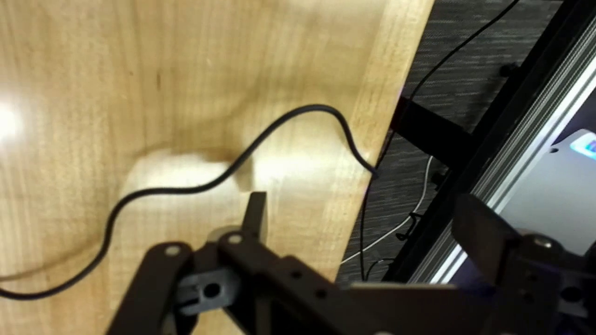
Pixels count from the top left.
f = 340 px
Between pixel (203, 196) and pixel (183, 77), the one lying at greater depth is pixel (203, 196).
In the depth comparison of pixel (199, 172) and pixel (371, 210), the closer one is pixel (199, 172).
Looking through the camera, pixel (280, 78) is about 14.9 centimetres away.
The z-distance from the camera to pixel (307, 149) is 16.9 centimetres.
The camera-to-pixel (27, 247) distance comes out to 15.2 centimetres.
